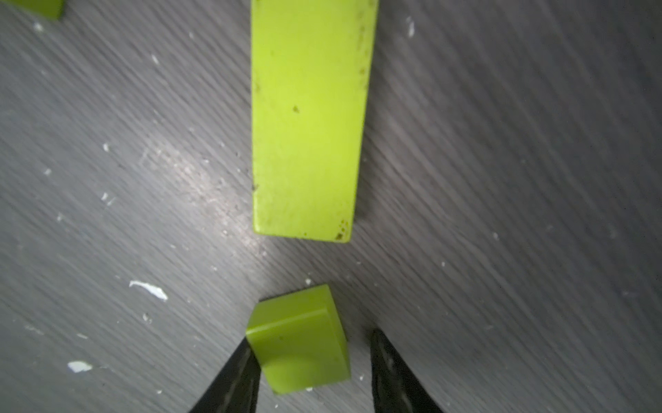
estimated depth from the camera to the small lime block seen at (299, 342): 79 millimeters
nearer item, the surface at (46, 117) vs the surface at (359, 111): The surface at (359, 111)
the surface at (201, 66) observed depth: 71 millimeters
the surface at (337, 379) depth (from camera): 85 millimeters
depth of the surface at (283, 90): 58 millimeters
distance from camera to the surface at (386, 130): 72 millimeters
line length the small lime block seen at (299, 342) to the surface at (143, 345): 77 millimeters
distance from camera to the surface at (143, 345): 103 millimeters
